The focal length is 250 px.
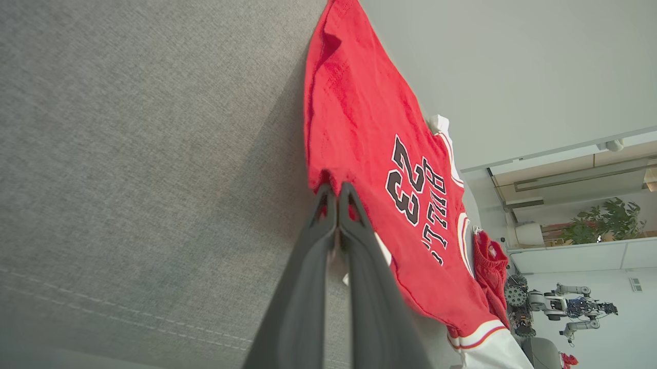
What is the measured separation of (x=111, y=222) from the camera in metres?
0.12

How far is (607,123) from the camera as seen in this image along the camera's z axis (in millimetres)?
716

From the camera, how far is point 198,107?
0.468 ft

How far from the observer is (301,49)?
0.684 ft

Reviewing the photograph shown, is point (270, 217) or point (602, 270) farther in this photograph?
point (602, 270)

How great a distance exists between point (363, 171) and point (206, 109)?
144 mm

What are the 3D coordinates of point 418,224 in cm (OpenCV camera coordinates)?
(10.8, 5.6, 30.2)

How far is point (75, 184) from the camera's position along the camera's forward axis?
107 millimetres

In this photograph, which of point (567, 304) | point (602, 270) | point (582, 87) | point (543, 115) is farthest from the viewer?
point (602, 270)

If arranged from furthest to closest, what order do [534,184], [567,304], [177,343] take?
[534,184] > [567,304] > [177,343]

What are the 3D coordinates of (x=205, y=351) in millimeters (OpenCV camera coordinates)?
(-76, 106, 148)

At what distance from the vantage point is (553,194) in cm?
371.3

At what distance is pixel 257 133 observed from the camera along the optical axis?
0.17 meters

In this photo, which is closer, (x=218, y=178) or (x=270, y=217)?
(x=218, y=178)

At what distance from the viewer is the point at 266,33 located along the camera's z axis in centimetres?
18.4

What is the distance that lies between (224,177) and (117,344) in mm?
101

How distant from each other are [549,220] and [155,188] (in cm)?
537.1

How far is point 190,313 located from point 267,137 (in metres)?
0.12

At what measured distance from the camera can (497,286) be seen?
47.2 cm

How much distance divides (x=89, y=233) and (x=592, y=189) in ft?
16.80

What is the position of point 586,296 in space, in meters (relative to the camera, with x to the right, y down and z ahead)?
(2.770, 1.270, 2.535)

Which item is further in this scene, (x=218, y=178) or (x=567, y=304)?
(x=567, y=304)

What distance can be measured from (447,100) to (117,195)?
87.6cm
